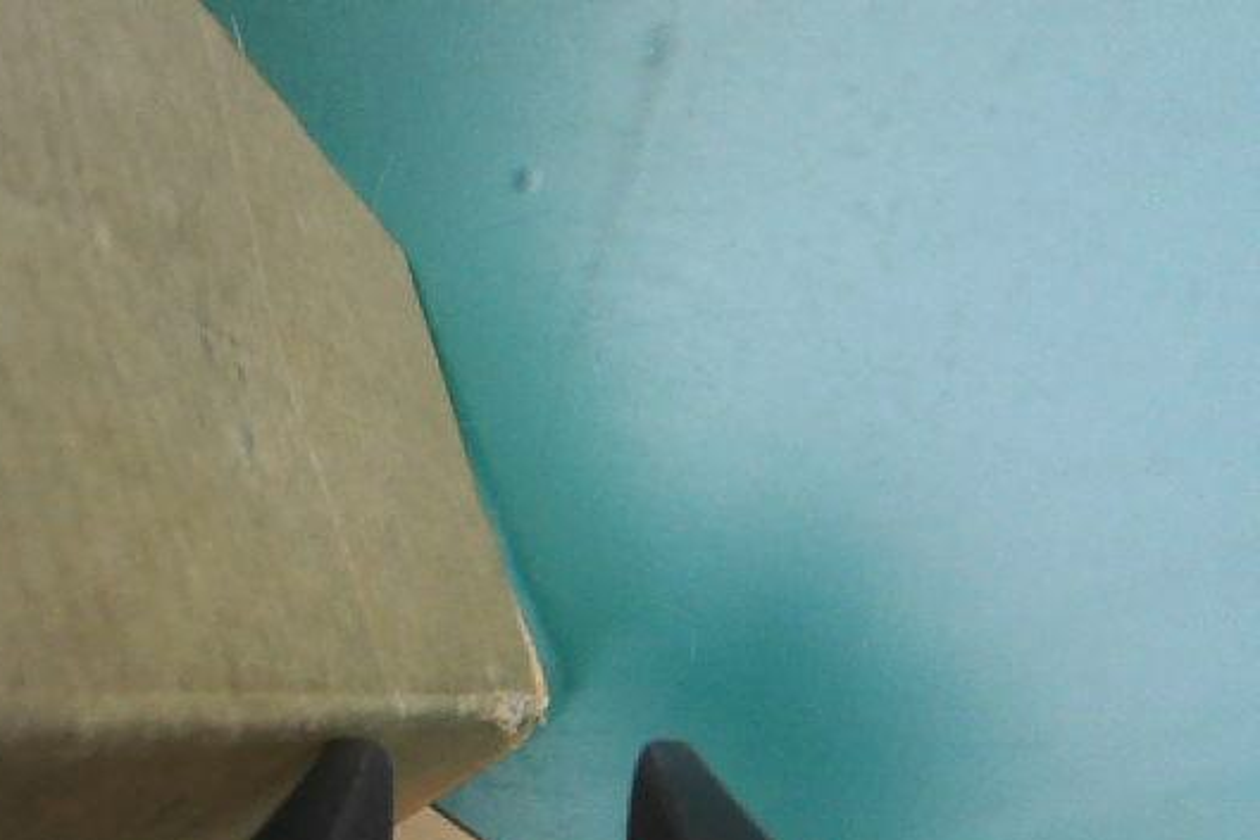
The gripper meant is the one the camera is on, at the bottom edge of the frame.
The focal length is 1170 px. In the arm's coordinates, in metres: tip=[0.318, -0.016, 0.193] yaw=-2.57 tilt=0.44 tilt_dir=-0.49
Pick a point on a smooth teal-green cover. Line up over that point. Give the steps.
Smooth teal-green cover: pixel (844, 315)
Spot straight below the gripper: (632, 688)
Gap right in the image: about 0.040 m
Gap up in the image: about 0.075 m
Image right, in the arm's axes = (cos(yaw), sin(yaw)) = (cos(-2.57), sin(-2.57)) = (-0.841, -0.541)
Image up, in the arm's axes = (-sin(yaw), cos(yaw)) = (0.541, -0.841)
Move = gap right * image right + gap up * image up = 0.040 * (-0.841, -0.541) + 0.075 * (0.541, -0.841) = (0.007, -0.085) m
Goal = tip + move = (0.318, -0.016) + (0.007, -0.085) = (0.325, -0.101) m
Length of the move = sqrt(0.007^2 + (-0.085)^2) = 0.085 m
Lined up before moving (within 0.02 m)? 0.085 >= 0.02, so no
